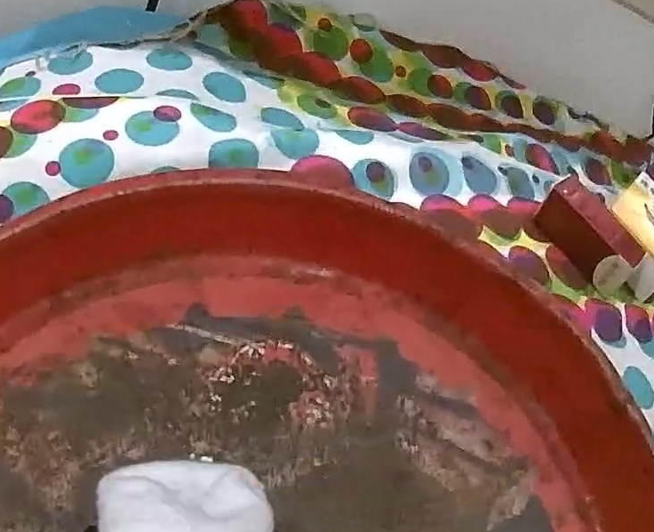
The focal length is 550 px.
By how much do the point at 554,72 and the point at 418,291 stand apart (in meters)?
0.269

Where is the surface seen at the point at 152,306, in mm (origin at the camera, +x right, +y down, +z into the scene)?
(-67, 15, 201)

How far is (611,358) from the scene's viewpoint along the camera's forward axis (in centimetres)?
25.5

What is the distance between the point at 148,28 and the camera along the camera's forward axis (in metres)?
0.283

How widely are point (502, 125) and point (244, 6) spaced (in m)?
0.186

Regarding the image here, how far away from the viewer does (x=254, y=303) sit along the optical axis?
0.214 m

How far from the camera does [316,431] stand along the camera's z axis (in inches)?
7.35

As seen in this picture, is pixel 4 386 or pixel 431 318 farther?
pixel 431 318

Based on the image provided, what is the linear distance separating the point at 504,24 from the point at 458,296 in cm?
24.4

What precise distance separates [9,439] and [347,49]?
0.306m

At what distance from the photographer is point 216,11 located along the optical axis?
29.5 cm

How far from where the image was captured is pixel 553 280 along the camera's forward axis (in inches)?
10.92

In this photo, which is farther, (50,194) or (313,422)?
(50,194)

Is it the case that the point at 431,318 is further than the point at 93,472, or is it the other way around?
the point at 431,318

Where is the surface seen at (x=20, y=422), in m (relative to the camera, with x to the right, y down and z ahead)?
(-0.104, 0.051, 0.159)

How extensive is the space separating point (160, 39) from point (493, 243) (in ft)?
0.688

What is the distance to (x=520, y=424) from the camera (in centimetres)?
21.2

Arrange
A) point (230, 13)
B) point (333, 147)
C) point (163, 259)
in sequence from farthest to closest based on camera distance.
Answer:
point (230, 13), point (333, 147), point (163, 259)

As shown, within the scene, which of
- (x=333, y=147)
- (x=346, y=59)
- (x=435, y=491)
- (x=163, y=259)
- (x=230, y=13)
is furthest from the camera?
(x=346, y=59)

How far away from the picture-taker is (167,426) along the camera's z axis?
0.567 feet

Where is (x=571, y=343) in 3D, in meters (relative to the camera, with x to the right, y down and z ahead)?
(0.100, 0.025, 0.203)

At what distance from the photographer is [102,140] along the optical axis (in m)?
0.228

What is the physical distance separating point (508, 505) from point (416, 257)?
0.337 feet
